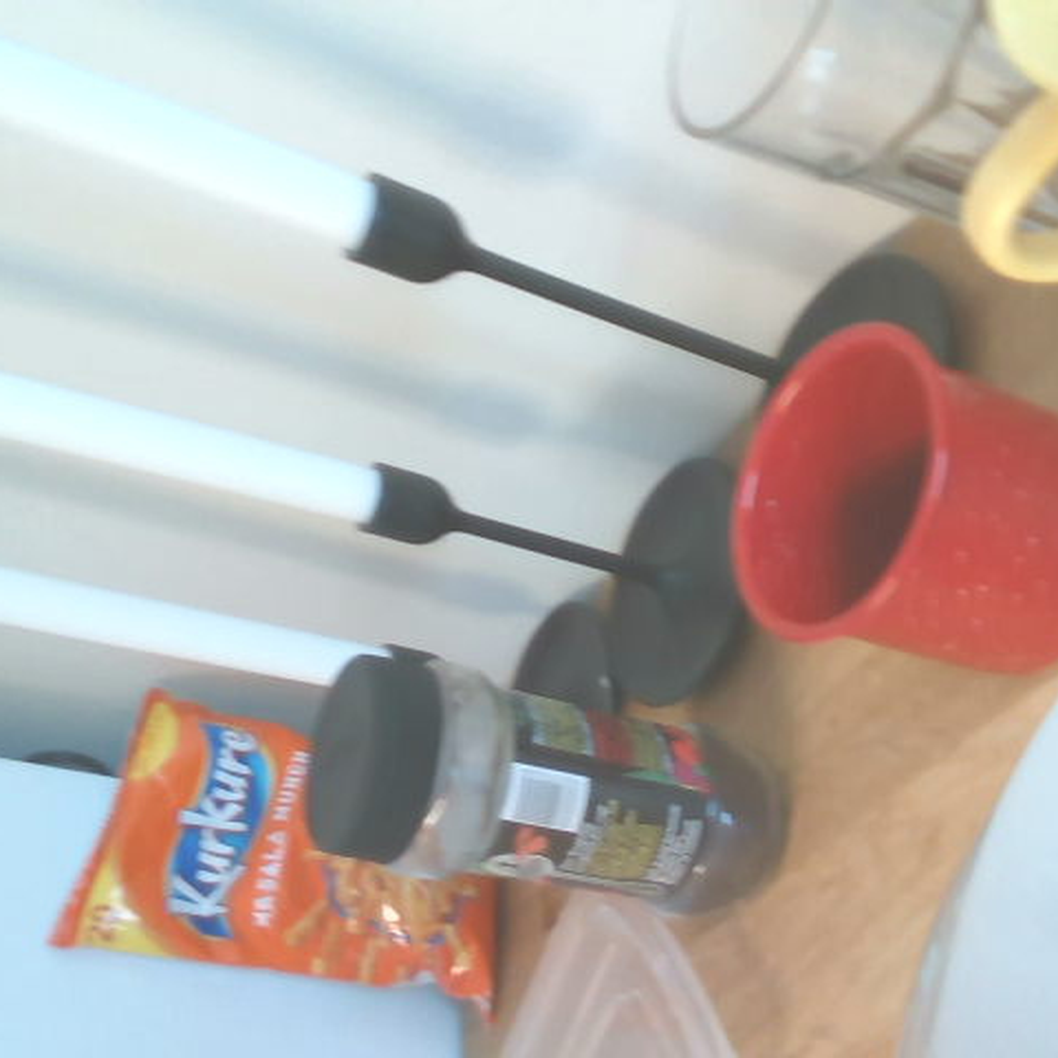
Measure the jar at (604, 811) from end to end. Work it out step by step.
Actual span ≈ 15.8 cm
Endpoints: (314, 739), (780, 856)
Span in pixels = √((780 - 314)² + (856 - 739)²) = 480 px
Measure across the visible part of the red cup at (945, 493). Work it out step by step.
Actual span ≈ 7.0 cm
Endpoints: (864, 641), (1001, 394)
Span in pixels = √((1001 - 864)² + (641 - 394)²) = 282 px
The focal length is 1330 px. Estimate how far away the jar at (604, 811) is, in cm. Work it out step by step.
Depth = focal length × actual span / span in pixels = 1330 × 15.8 / 480 = 43.8 cm
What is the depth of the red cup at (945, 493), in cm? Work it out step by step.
Depth = focal length × actual span / span in pixels = 1330 × 7.0 / 282 = 33.0 cm
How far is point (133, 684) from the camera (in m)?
0.675
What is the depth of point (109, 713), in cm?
69.2
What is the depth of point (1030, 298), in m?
0.405
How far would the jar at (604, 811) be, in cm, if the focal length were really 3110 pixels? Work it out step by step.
Depth = focal length × actual span / span in pixels = 3110 × 15.8 / 480 = 102.4 cm
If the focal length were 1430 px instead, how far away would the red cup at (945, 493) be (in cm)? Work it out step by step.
Depth = focal length × actual span / span in pixels = 1430 × 7.0 / 282 = 35.5 cm
